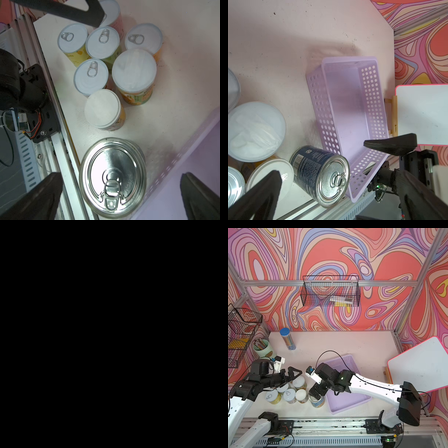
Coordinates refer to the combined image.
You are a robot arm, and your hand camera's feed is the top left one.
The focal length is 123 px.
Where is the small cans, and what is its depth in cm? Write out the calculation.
Location: (102, 43)
Edges: (98, 58), (108, 26)
Size in the image = √((108 − 98)² + (58 − 26)²) = 34 px
Real size ≈ 7.5 cm
Depth = focal length × real size ÷ size in the image = 123 × 7.5 ÷ 34 = 27.1 cm
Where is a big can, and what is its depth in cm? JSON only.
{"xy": [113, 177], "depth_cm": 16.3}
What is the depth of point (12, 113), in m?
0.325
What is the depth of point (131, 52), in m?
0.216
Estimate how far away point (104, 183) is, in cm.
16.4
